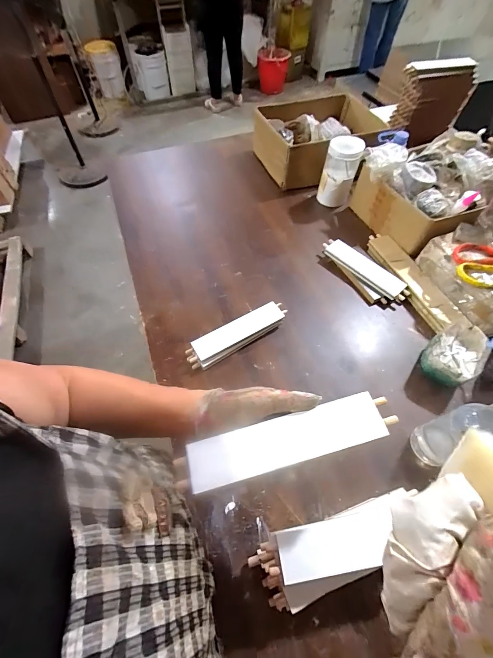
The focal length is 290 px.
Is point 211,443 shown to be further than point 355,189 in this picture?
No

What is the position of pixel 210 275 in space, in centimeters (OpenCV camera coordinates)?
(-8.7, -12.7, 69.3)

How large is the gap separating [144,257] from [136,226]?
0.493 ft

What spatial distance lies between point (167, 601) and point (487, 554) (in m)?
0.224

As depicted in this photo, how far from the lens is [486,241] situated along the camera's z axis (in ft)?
1.951

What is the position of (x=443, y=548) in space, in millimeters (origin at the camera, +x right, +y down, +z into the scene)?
(124, 138, 185)

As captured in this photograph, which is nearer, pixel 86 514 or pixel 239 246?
pixel 86 514

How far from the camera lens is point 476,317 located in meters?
0.569

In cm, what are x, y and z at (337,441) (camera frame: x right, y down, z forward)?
(8.7, 10.8, 28.1)

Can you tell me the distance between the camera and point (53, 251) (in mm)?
1850

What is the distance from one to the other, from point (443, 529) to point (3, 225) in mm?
2510

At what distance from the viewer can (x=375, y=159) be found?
0.674 metres

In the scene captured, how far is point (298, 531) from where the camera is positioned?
350 mm

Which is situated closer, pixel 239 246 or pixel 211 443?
pixel 211 443

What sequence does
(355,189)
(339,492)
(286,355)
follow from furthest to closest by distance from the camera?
(355,189) → (286,355) → (339,492)

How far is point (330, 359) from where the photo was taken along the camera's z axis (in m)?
0.584

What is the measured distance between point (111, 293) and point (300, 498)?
5.010 feet

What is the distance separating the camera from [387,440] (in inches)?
19.97

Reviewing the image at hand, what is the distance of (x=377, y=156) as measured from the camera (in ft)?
2.200

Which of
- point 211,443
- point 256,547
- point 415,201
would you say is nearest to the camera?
point 211,443

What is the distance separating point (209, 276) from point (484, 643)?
2.125ft

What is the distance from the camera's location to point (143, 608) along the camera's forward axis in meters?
0.202

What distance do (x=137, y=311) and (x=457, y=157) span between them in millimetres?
1418
